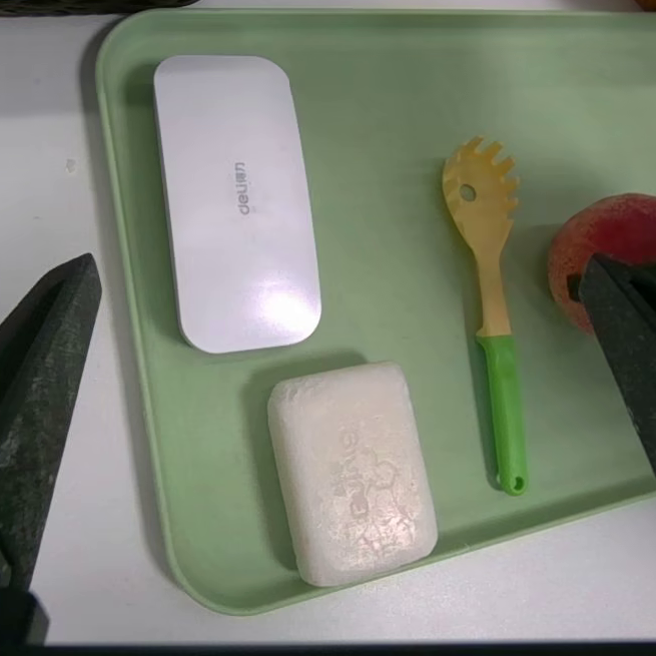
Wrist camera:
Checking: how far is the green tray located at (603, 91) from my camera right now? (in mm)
379 mm.

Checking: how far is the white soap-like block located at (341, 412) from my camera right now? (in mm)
271 mm.

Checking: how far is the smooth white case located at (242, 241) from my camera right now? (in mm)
269 mm.

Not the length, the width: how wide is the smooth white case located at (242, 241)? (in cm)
6.1 cm.

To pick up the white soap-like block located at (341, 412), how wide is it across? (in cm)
6.2 cm.

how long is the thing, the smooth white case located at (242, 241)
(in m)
0.130 m.

